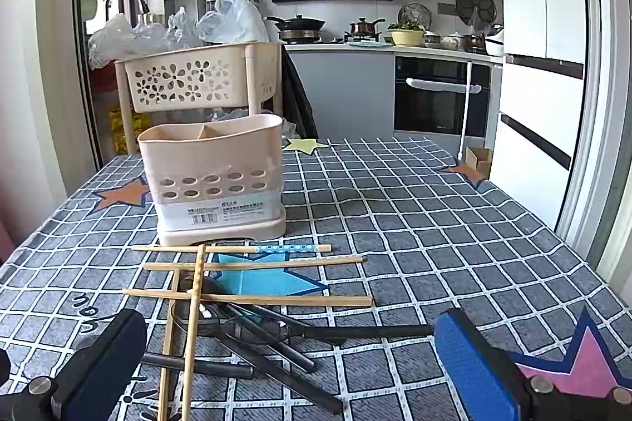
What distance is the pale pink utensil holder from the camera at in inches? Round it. 14 in
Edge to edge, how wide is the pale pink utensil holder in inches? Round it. 6 in
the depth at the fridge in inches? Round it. 41 in
